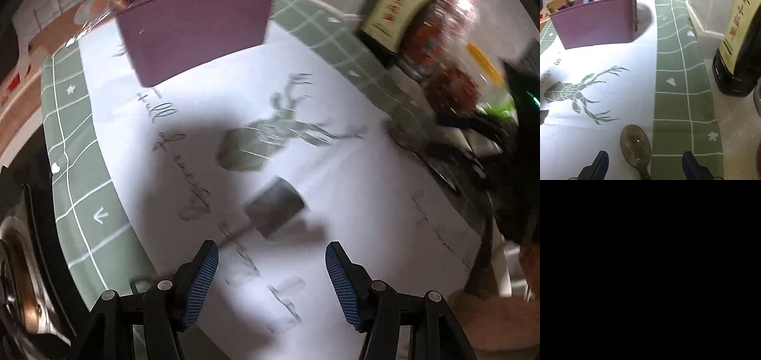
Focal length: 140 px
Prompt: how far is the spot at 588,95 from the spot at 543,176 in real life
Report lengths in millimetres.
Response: ~142 millimetres.

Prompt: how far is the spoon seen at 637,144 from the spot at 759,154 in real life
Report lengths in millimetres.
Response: ~180 millimetres.

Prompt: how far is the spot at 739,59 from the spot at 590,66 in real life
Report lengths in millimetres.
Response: ~244 millimetres.

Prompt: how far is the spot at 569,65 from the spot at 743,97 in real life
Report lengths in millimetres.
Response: ~339 millimetres.

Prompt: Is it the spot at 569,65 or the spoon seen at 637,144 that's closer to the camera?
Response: The spoon seen at 637,144.

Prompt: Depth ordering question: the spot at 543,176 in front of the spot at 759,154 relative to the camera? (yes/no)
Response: Yes.

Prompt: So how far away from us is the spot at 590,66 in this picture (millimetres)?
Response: ~243 millimetres.

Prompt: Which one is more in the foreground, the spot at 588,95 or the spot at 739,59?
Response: The spot at 739,59.

